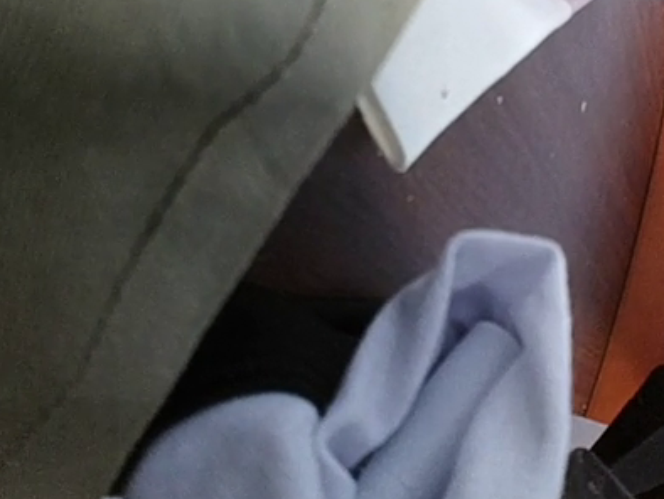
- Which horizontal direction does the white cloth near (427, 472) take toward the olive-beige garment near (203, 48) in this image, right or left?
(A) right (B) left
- B
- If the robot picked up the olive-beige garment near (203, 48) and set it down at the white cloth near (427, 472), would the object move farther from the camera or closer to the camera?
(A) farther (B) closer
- A
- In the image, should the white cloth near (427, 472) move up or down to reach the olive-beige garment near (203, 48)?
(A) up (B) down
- A
